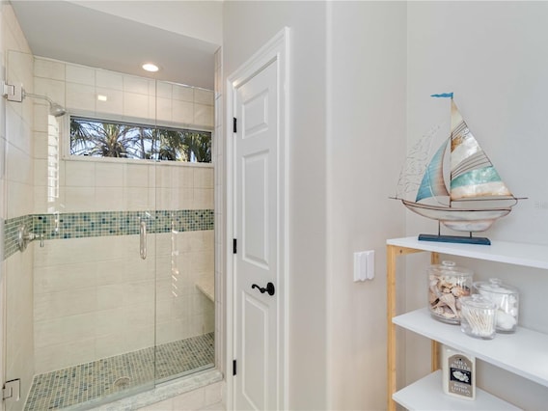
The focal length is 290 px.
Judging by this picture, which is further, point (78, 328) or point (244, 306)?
point (78, 328)

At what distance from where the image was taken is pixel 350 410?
1.26 m

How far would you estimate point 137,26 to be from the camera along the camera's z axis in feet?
5.97

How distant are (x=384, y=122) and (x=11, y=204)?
7.36 feet

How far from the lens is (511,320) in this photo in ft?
3.37

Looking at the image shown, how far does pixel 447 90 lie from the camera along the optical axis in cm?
134

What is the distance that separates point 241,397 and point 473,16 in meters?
2.32

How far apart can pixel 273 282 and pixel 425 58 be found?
133 cm

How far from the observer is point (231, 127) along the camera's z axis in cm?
188

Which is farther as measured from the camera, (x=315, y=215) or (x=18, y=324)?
(x=18, y=324)

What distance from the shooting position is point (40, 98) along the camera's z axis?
2160 mm

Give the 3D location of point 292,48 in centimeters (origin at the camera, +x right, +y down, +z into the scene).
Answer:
(9, -74, 136)

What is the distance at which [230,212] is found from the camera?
190 cm

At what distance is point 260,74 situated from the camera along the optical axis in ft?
5.29

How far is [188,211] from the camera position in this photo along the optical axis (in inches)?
108

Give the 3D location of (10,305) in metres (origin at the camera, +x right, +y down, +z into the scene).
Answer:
(-1.65, 0.62, 1.72)

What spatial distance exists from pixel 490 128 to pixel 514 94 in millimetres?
137

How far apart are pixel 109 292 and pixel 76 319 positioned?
0.32m

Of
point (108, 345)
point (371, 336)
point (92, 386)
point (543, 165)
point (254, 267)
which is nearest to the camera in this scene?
point (543, 165)

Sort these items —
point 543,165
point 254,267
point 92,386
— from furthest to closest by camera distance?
point 92,386 → point 254,267 → point 543,165

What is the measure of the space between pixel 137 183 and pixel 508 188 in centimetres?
255

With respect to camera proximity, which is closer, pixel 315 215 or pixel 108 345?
pixel 315 215

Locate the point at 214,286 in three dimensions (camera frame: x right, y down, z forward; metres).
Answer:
(-0.47, 0.63, 2.23)
